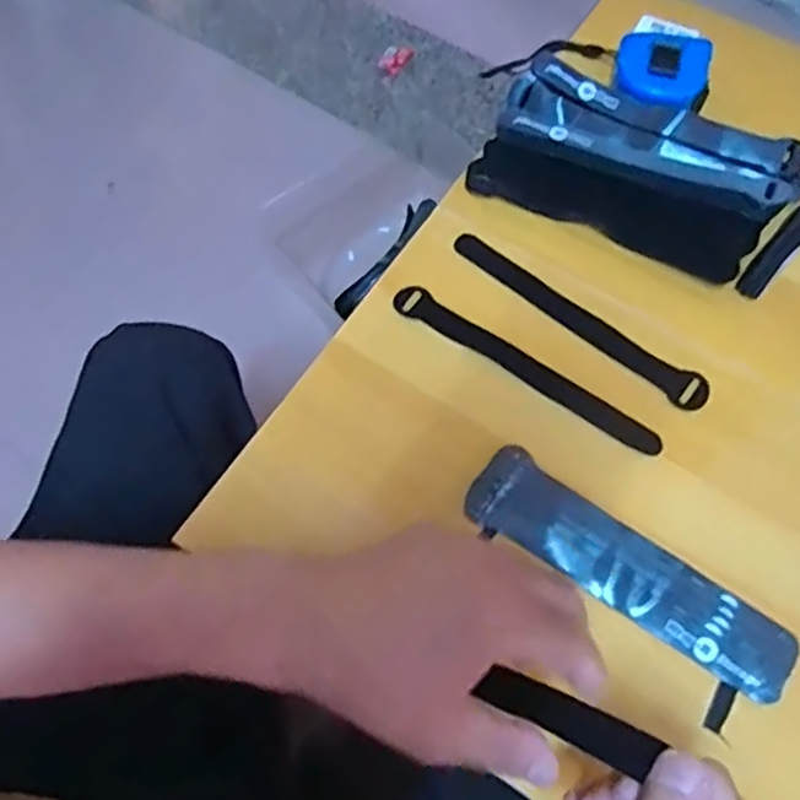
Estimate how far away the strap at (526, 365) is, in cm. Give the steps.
Edges: (398, 294), (661, 446)
True span ≈ 20.2 cm
Apparent span = sqrt((661 - 398)^2 + (446 - 294)^2) = 304 px
Focal length ≈ 760 px
Depth = focal length * true span / apparent span = 760 * 20.2 / 304 = 50.5 cm
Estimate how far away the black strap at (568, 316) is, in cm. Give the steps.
Edges: (454, 247), (706, 401)
True span ≈ 20.1 cm
Apparent span = sqrt((706 - 454)^2 + (401 - 247)^2) = 295 px
Depth = focal length * true span / apparent span = 760 * 20.1 / 295 = 51.8 cm
